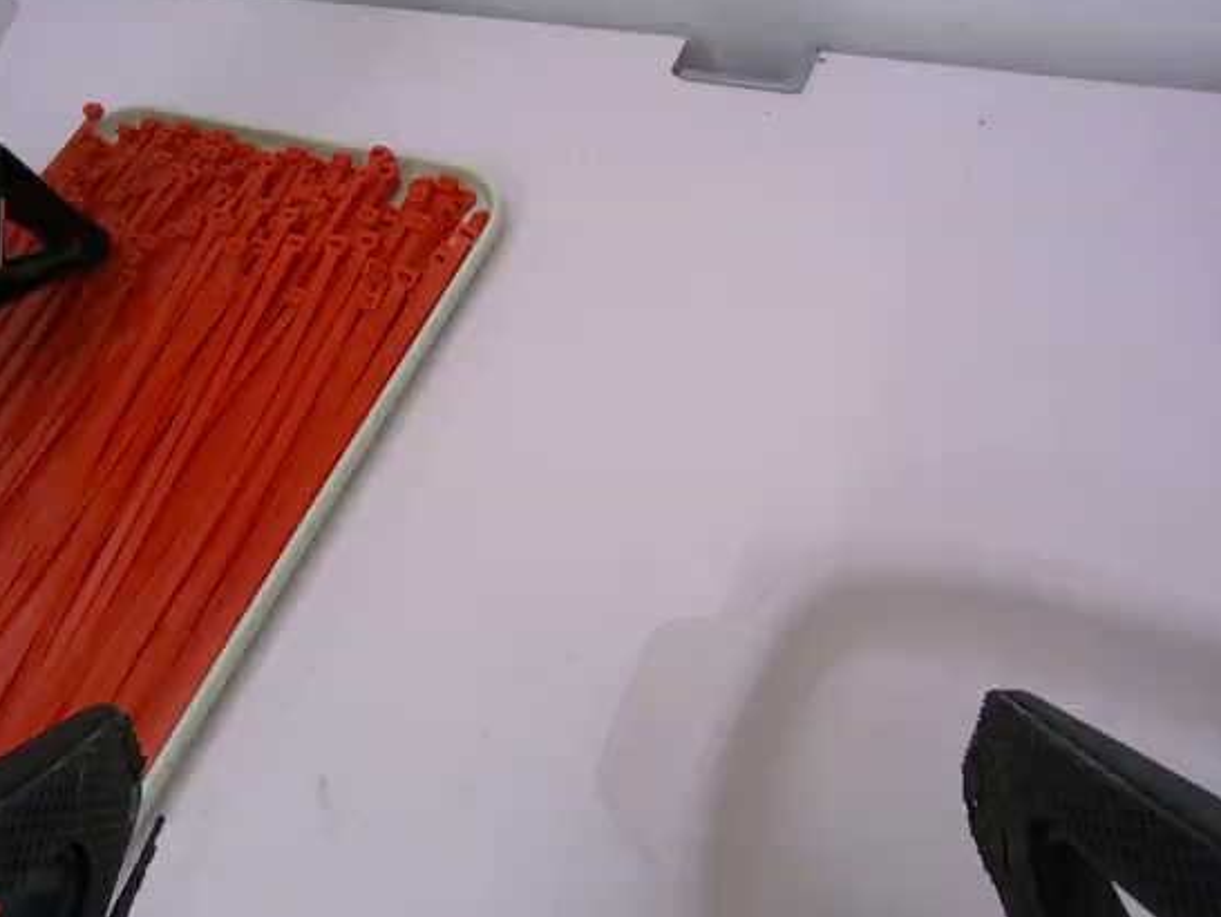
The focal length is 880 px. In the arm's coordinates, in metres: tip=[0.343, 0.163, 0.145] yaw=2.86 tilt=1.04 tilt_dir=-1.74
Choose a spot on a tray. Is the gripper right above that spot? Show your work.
Tray: at (356, 450)
Going straight down, the gripper lands at: (684, 896)
Offset right in the image ≈ -0.109 m
Offset up in the image ≈ 0.151 m
Image right, in the arm's axes = (cos(yaw), sin(yaw)) = (cos(2.86), sin(2.86)) = (-0.961, 0.278)
Image up, in the arm's axes = (-sin(yaw), cos(yaw)) = (-0.278, -0.961)
Move = offset right × image right + offset up × image up = -0.109 × (-0.961, 0.278) + 0.151 × (-0.278, -0.961) = (0.063, -0.175) m
Target = tip + move = (0.343, 0.163) + (0.063, -0.175) = (0.406, -0.012) m
Length of the move = √(0.063² + (-0.175)²) = 0.186 m
Lined up (within 0.02 m)? 0.186 ≥ 0.02, so no
